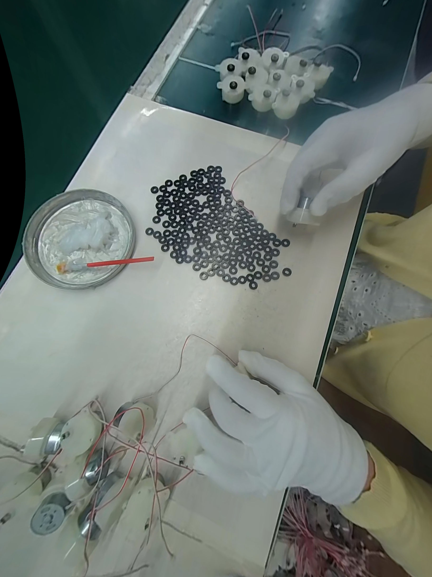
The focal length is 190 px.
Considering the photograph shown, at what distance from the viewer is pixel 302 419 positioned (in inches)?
6.09

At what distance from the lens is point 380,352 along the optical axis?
0.655 feet

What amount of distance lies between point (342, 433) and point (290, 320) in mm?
106

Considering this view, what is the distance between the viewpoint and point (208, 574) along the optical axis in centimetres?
17.2

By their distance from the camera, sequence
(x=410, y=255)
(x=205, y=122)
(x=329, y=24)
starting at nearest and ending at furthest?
(x=410, y=255) < (x=205, y=122) < (x=329, y=24)

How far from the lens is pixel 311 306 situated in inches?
8.50

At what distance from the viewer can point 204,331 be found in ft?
0.724

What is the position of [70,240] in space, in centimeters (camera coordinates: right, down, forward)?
(-18.5, -6.1, 24.0)

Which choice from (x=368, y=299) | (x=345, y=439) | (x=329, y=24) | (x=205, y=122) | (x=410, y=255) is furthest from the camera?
(x=329, y=24)

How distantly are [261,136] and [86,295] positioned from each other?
1.075 ft

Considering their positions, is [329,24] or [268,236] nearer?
[268,236]

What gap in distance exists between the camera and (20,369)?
21.4cm

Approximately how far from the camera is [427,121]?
7.02 inches

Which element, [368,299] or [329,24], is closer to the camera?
[368,299]

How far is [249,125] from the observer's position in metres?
0.280

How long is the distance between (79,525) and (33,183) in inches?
38.95

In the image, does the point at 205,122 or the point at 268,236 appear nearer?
the point at 268,236

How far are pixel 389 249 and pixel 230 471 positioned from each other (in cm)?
27.9

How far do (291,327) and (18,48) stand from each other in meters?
0.958

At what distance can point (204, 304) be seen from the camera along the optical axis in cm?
22.7

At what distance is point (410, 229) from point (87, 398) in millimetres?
394

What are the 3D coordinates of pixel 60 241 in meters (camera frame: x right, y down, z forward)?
(-0.202, -0.061, 0.244)

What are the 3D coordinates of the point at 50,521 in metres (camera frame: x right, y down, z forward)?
(-0.142, 0.200, 0.161)
